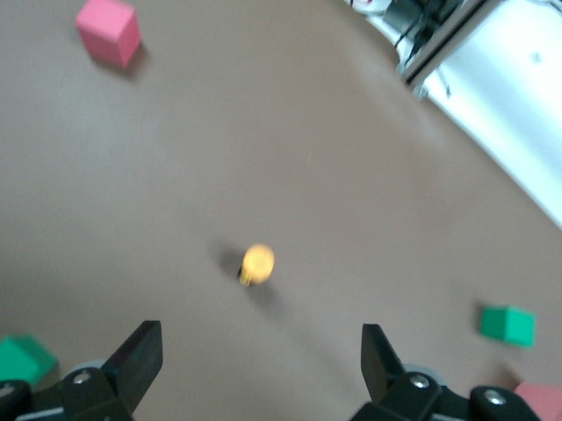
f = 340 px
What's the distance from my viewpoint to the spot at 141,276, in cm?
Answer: 44 cm
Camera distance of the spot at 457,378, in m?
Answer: 0.51 m
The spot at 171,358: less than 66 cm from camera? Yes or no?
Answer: yes
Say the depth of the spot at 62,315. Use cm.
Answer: 41 cm
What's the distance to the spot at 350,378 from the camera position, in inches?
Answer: 19 in
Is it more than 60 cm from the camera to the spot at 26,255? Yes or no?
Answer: no
